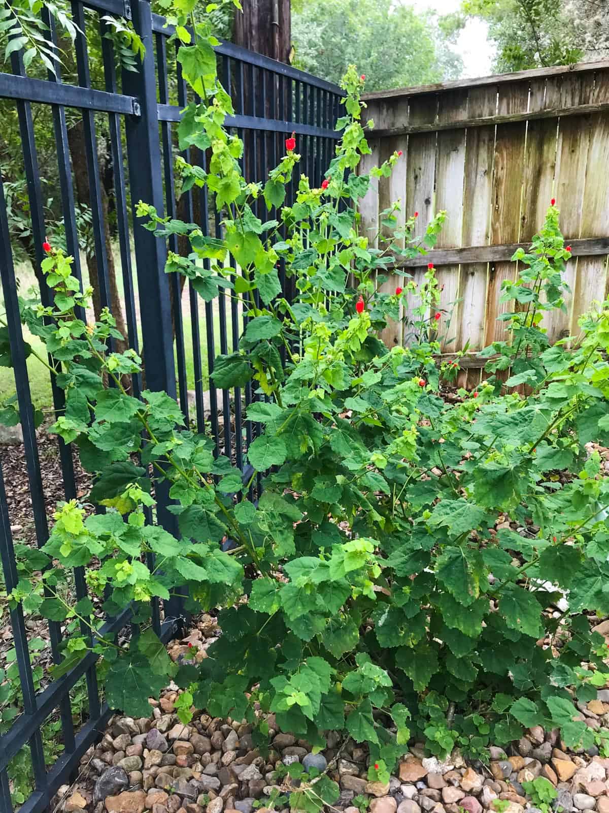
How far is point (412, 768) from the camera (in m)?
1.84
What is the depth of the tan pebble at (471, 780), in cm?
181.0
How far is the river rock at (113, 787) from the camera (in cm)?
182.0
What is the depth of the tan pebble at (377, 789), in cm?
177.3
